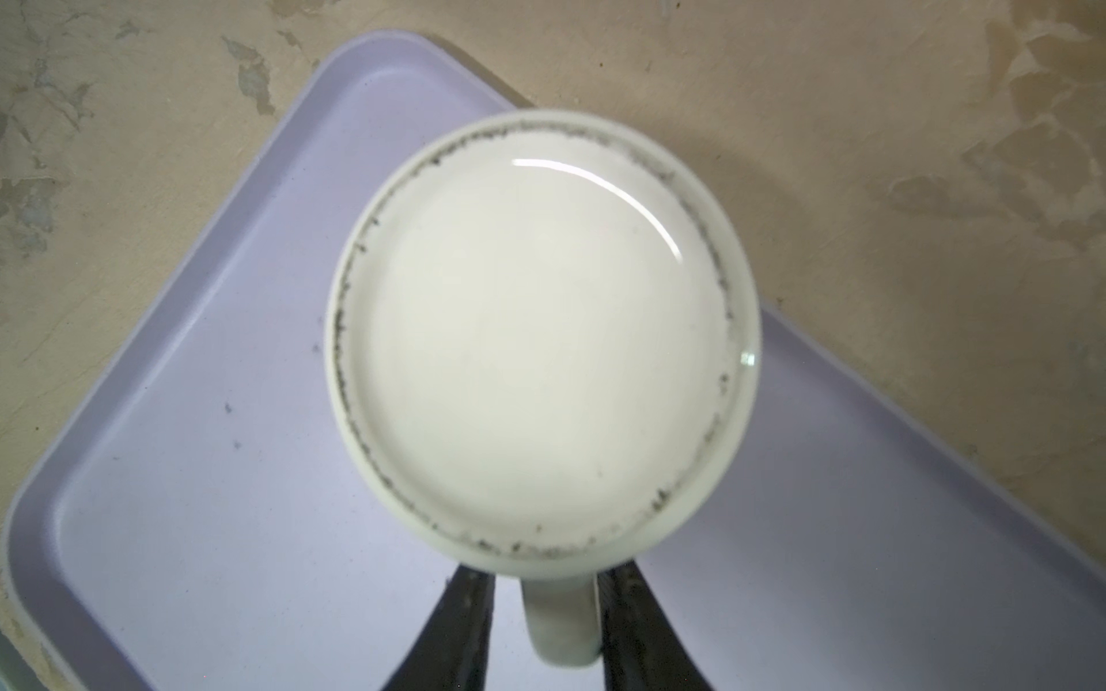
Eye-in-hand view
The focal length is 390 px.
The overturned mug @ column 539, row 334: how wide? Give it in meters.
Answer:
0.076 meters.
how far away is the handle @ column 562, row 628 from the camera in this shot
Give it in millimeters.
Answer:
80 millimeters.
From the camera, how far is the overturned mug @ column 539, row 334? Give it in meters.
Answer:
0.069 meters.
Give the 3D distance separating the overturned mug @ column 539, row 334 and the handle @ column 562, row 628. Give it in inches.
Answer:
2.3 inches.
